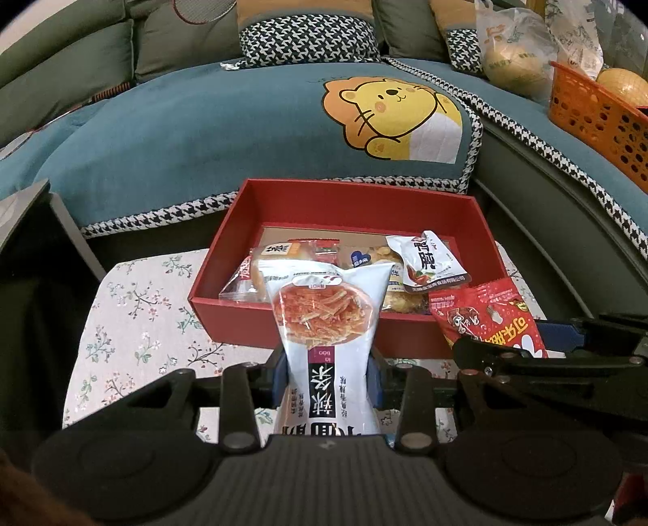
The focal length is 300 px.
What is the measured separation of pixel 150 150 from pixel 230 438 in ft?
1.35

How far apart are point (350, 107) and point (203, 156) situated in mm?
212

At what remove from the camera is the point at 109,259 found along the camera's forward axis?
0.42 m

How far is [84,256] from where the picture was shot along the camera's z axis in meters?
0.38

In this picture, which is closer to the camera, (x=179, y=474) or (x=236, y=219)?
(x=179, y=474)

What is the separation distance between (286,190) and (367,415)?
0.936ft

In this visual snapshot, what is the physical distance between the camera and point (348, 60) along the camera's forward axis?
57.7 centimetres

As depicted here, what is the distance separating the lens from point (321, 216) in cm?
37.4

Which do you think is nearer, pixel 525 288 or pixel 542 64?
pixel 525 288

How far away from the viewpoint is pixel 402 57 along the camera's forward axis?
0.71 m

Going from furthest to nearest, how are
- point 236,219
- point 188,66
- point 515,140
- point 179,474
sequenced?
point 188,66, point 515,140, point 236,219, point 179,474

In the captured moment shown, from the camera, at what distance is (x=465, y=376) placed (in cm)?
8.7

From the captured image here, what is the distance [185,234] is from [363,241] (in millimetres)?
254

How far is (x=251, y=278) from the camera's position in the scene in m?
0.23

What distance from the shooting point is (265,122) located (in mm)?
359

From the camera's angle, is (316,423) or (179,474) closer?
(179,474)

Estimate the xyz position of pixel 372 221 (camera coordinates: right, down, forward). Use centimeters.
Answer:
(5.6, -7.4, 37.3)

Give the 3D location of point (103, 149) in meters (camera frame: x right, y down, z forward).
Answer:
(-0.324, -0.189, 0.317)

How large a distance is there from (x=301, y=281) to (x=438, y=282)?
15.8 centimetres

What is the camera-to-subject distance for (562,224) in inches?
13.17

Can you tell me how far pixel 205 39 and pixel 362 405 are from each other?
3.110ft

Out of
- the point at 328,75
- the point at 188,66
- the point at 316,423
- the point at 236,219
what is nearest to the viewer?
the point at 316,423

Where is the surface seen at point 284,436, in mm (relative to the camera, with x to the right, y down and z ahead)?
(-10, 35, 61)
